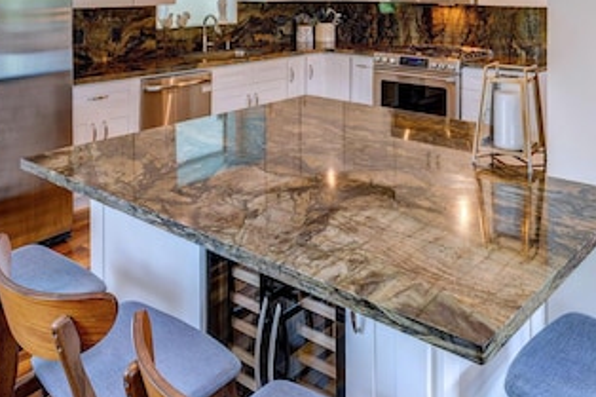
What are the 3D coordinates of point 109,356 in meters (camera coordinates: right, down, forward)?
(-0.43, 0.36, 1.62)

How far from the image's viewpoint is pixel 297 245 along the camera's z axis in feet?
5.01

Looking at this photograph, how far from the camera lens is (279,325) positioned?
1.82m

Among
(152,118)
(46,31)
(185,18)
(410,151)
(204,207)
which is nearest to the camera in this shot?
(204,207)

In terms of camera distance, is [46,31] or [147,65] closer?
[46,31]

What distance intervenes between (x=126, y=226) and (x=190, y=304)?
1.25ft

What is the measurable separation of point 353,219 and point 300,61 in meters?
4.99

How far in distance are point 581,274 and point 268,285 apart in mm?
1156

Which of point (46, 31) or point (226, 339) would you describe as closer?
point (226, 339)

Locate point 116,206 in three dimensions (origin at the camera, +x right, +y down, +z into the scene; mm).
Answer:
(-467, 21, 1850)

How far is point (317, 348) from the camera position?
1.87 meters

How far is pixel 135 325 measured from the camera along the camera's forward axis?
1055 mm

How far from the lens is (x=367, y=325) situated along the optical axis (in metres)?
1.73

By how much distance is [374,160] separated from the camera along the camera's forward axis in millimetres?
2271

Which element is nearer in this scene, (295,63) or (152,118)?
(152,118)

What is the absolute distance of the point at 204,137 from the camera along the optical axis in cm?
260

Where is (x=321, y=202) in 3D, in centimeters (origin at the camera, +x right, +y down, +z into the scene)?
(6, 1, 184)

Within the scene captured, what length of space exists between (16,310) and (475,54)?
17.9ft

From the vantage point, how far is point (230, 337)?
6.69 feet

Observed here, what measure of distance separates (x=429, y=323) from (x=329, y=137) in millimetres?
1450

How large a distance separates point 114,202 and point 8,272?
42 centimetres

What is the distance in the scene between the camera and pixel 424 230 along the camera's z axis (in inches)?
64.5

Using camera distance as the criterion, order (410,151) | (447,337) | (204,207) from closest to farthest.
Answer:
(447,337)
(204,207)
(410,151)
